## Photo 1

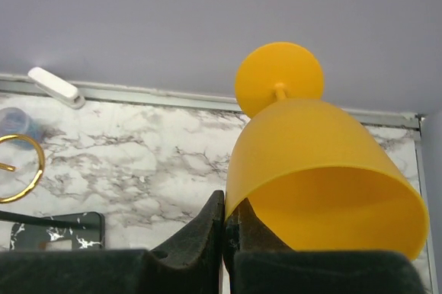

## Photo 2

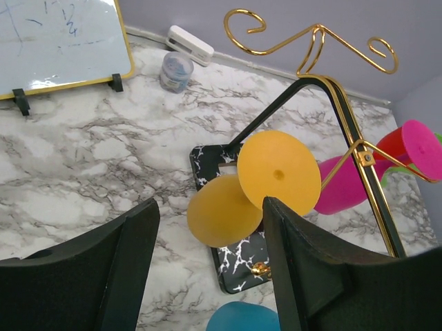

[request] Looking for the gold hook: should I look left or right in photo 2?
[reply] Right
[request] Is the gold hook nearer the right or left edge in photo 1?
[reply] Left
